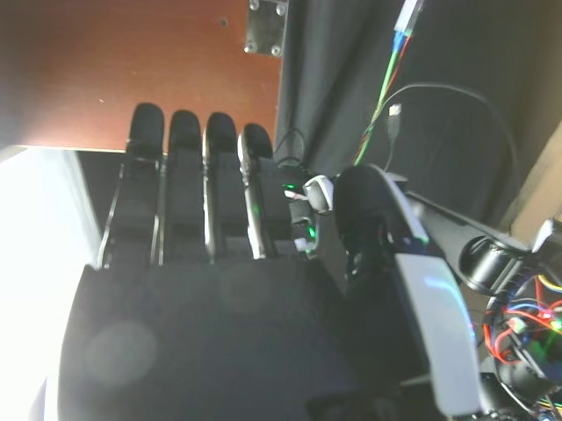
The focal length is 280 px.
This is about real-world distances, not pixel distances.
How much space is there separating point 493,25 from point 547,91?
37.4 cm

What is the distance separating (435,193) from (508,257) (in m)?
0.813

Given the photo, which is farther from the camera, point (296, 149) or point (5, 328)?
point (296, 149)

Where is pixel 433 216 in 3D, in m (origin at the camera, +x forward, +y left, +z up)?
(0.536, -0.291, 0.019)

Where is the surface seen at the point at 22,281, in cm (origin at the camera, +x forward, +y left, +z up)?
(45.4, 44.5, -9.4)

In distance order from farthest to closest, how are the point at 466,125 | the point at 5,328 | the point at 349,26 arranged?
the point at 466,125 > the point at 349,26 > the point at 5,328

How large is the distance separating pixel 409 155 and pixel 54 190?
105.7 centimetres

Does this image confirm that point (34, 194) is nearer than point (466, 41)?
Yes

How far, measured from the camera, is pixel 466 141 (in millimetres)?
1031

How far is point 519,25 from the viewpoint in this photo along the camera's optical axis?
0.823 meters

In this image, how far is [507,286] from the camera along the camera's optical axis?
40.9cm

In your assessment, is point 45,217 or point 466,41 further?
point 466,41

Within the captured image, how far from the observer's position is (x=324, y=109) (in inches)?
33.20

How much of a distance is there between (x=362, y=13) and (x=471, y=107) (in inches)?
21.58

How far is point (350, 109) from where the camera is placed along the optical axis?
857 mm

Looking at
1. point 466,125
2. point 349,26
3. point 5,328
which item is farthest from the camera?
point 466,125

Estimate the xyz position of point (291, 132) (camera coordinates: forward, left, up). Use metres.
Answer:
(0.856, -0.026, 0.286)

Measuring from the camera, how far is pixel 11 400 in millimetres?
446

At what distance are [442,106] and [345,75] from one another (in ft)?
1.310

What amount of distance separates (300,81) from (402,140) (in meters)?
0.445

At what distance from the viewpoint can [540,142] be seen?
108.2 cm

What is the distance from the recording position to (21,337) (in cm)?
46.0

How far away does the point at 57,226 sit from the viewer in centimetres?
52.4
